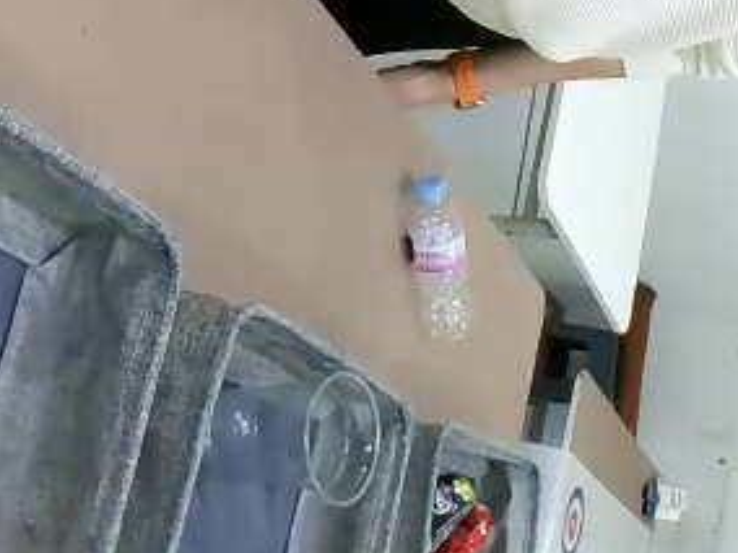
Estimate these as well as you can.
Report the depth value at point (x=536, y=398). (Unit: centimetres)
It's 212.3 centimeters away.
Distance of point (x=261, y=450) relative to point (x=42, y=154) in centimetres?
Looks like 36.0 centimeters.
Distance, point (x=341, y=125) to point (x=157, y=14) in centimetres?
Just about 24.7 centimeters.
